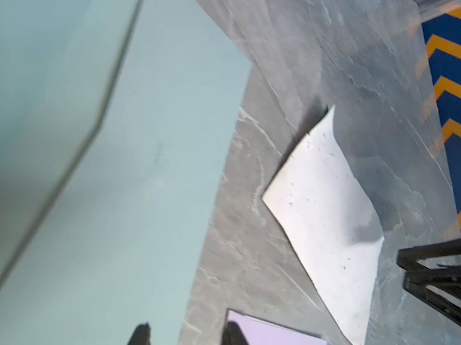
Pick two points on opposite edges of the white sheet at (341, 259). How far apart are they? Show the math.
Real size ≈ 17.7 cm
Edges: (296, 147), (367, 324)
Size in the image = √((367 − 296)² + (324 − 147)²) = 191 px
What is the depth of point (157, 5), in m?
0.18
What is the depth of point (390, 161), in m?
0.38
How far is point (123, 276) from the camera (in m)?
0.15
